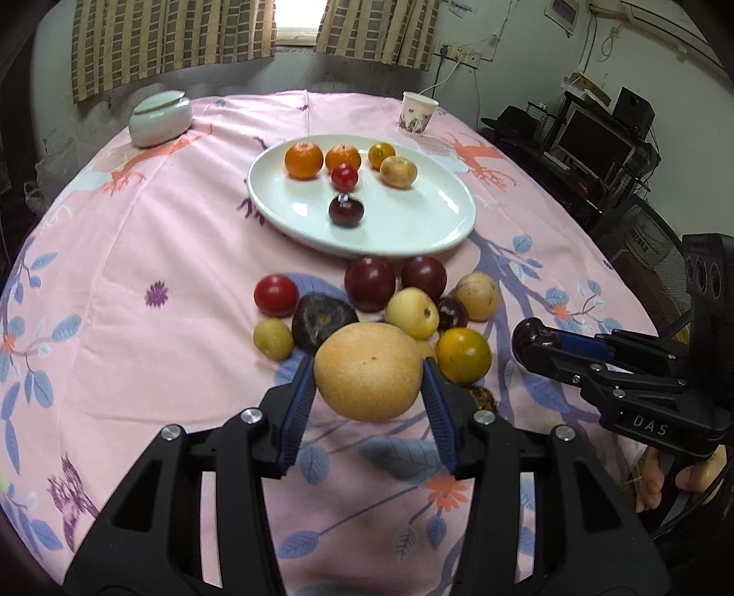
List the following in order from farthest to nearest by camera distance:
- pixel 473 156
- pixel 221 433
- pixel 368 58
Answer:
pixel 368 58
pixel 473 156
pixel 221 433

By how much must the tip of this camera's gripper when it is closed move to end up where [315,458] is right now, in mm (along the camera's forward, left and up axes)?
(14, 30, -64)

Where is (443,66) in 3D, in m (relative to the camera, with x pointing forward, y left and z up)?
(0.956, -0.352, 1.034)

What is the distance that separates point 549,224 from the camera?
36.5cm

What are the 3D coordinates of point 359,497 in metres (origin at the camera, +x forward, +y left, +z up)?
(0.132, 0.004, -0.120)

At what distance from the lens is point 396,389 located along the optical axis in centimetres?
10.0

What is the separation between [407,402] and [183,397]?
14.7cm

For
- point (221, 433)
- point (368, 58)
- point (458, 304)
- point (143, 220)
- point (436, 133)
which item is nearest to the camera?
point (221, 433)

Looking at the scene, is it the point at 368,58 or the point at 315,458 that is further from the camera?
the point at 368,58

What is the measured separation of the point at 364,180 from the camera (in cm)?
33.7

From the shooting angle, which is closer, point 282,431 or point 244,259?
point 282,431

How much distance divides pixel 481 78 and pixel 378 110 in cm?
95.5

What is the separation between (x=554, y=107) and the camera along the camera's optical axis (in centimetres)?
108.1

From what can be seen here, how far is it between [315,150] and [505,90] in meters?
1.42

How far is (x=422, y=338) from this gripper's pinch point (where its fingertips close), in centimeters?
7.4

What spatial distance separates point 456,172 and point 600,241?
71.5 centimetres

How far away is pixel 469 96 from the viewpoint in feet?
3.58

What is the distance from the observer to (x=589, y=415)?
0.17 meters

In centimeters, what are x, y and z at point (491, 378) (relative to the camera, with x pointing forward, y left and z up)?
(20.0, -9.8, -6.9)

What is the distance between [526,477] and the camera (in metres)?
0.14

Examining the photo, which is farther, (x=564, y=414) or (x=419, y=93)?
(x=419, y=93)

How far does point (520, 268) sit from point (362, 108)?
0.52 metres

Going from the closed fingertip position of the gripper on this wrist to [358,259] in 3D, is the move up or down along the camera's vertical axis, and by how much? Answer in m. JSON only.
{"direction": "up", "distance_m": 0.059}

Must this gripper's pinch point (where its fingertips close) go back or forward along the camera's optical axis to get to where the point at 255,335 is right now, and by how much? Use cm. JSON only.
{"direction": "forward", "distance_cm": 4.3}

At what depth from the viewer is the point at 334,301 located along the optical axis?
19.7 cm

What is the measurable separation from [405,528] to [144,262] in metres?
0.30

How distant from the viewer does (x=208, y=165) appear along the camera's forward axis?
0.32 meters
